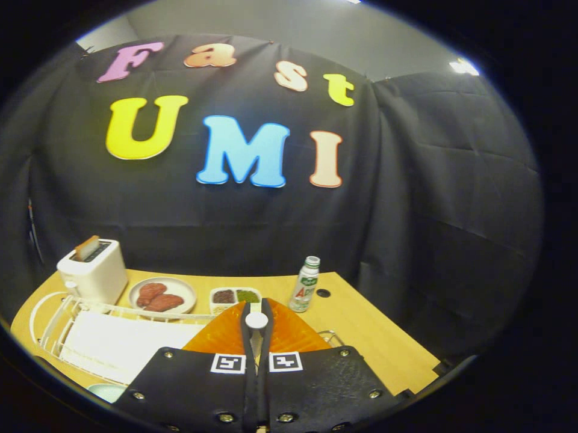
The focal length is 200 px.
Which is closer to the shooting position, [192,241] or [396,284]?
[192,241]

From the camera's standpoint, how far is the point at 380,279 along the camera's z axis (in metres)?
0.920

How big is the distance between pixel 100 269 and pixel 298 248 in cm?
78.5

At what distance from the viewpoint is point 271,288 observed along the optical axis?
63.9cm

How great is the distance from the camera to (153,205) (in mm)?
591

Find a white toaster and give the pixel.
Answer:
[92, 270]

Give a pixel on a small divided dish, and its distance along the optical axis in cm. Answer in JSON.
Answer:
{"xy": [235, 296], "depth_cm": 53.1}

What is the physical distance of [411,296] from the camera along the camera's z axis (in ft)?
2.512

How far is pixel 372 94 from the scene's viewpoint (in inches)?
34.96

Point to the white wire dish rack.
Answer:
(67, 325)

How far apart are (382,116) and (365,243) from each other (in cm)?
83.8

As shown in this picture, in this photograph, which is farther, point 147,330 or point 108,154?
point 108,154

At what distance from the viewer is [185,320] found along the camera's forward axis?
372 mm

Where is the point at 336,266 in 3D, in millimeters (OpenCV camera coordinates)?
(271, 312, 1036)

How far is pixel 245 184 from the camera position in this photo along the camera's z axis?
736mm

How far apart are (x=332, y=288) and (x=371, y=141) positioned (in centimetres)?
86.7

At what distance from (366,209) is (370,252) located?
0.855 feet

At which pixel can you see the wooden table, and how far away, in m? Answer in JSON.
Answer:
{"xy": [374, 343], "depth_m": 0.387}

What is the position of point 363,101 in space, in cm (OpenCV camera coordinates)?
(46.7, -76.1, 89.6)

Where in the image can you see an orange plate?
[223, 334]

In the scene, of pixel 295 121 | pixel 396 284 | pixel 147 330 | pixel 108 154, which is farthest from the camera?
pixel 396 284

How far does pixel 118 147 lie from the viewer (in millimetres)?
475

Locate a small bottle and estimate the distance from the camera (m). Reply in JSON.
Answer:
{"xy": [305, 284], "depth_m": 0.490}
